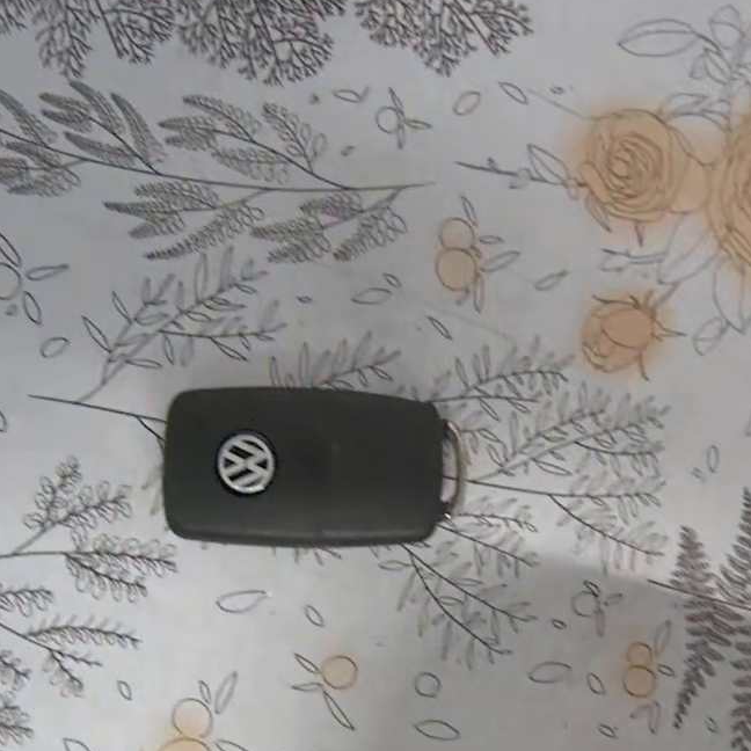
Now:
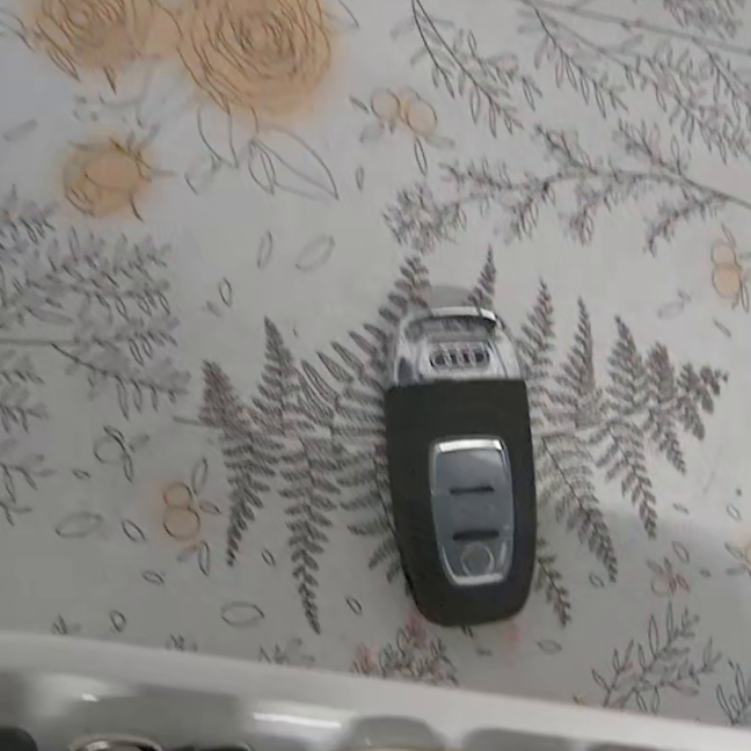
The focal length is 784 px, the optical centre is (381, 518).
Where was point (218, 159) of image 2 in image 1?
[726, 322]
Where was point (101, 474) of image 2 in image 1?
[575, 626]
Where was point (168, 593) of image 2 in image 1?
[618, 748]
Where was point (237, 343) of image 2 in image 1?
[715, 511]
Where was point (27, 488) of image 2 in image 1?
[510, 631]
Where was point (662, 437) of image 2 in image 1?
out of view
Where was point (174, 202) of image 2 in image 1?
[679, 363]
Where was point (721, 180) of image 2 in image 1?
out of view
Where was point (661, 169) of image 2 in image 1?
out of view
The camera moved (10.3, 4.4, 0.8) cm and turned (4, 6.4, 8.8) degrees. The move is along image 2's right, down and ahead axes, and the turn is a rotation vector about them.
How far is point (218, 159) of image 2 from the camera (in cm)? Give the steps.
Match in image 1: (726, 322)
Lens distortion: small, but non-square pixels can throw off triangulation
Estimated depth ≈ 20.7 cm
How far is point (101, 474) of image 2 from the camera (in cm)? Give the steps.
Match in image 1: (575, 626)
Lens distortion: small
With the camera's turn undone = (575, 626) rotated by (-4, -6.4, -8.8) degrees = (504, 655)
Shift in x = 504 - 101 = 403 px
Pixels from centre = 504 - 381 = 123 px
Depth = (focal length × move right - pixels from centre × move ahead) / shift = (784 × 10.3 - 123 × 0.8) / 403 = (8075.2 - 98.4) / 403 = 7976.8 / 403 = 19.8 cm
